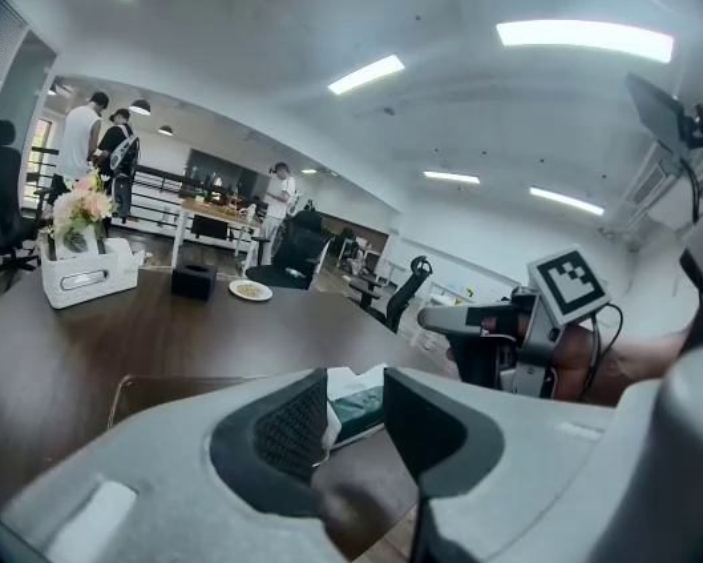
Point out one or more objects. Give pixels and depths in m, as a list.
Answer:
- tissue pack (360, 413): 0.281 m

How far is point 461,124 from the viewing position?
245.9 centimetres

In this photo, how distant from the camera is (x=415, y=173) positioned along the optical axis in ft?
15.577

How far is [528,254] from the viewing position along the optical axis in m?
3.338

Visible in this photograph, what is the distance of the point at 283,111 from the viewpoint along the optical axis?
270.7 centimetres

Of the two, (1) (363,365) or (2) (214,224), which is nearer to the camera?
(1) (363,365)

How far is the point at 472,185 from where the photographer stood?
3984 millimetres

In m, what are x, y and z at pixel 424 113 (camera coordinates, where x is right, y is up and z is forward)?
(1.192, 2.760, 2.581)

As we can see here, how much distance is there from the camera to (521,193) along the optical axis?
3316 mm

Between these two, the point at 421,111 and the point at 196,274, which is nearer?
the point at 196,274

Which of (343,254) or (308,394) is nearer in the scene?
(308,394)

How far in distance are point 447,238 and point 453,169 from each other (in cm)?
163.6

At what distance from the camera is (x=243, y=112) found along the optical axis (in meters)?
2.371

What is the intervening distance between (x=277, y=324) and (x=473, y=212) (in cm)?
507.0

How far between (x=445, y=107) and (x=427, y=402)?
3.735 meters

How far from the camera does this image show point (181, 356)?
311 mm

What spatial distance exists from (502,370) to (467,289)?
4746 mm

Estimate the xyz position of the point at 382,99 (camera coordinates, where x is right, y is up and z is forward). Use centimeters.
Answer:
(48.8, 301.5, 258.2)
